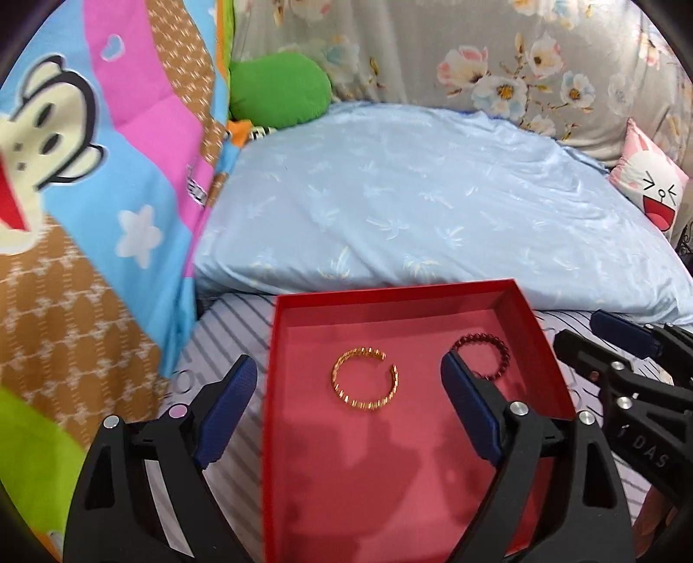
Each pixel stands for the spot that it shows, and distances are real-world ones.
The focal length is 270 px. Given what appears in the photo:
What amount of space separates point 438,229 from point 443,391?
0.637 ft

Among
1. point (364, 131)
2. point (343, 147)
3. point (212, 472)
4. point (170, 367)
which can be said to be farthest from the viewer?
point (364, 131)

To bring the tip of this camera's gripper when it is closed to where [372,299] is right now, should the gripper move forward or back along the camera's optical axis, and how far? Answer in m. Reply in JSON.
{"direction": "forward", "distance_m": 0.110}

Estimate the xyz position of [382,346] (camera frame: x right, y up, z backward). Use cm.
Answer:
(3.4, -6.1, -24.5)

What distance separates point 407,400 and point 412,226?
202mm

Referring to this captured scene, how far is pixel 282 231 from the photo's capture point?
0.311 metres

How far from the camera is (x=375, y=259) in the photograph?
10.73 inches

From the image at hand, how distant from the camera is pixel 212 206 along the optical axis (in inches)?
13.94

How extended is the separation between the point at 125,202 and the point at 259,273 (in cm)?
16.8

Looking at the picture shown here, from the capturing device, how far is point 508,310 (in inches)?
9.60

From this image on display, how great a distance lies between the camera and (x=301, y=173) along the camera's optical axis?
16.53 inches

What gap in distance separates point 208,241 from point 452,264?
0.291m

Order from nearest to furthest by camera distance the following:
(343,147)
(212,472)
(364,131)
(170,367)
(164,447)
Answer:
(164,447) → (212,472) → (170,367) → (343,147) → (364,131)

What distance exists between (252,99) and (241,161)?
26.7 centimetres

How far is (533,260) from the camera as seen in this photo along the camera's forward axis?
27.8cm

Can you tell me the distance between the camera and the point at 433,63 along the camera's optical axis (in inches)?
24.45

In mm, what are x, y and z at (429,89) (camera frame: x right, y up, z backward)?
(284, 660, -709)

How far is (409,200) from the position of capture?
35.8cm

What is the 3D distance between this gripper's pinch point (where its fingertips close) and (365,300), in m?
0.113

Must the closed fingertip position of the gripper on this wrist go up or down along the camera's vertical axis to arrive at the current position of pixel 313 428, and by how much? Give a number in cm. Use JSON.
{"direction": "down", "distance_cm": 8.5}

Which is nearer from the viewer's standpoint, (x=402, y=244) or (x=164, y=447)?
(x=164, y=447)

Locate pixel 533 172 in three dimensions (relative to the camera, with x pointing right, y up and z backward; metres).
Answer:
(0.454, 0.264, -0.488)

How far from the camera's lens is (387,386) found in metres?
0.218

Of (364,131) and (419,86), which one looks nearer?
(364,131)

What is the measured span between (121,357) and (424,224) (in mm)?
360

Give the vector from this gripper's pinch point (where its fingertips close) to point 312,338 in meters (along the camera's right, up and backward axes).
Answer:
(-0.033, -0.020, -0.122)

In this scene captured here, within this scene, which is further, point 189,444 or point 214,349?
point 214,349
